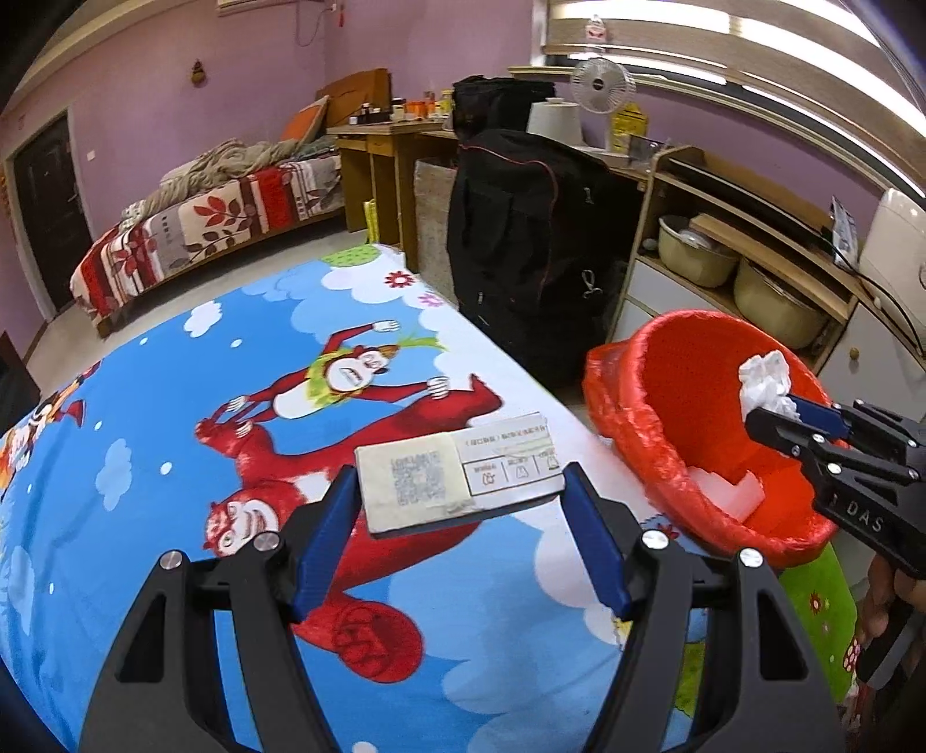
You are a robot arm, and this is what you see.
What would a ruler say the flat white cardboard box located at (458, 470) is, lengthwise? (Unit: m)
Looks like 0.066 m.
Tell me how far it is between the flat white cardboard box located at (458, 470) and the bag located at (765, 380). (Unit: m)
I get 0.176 m.
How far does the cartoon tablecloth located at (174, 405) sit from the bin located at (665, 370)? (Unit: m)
0.497 m
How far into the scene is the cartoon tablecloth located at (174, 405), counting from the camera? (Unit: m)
The camera is 0.265 m from the cartoon tablecloth located at (174, 405).
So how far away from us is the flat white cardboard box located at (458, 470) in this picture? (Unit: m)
Depth: 0.112 m.
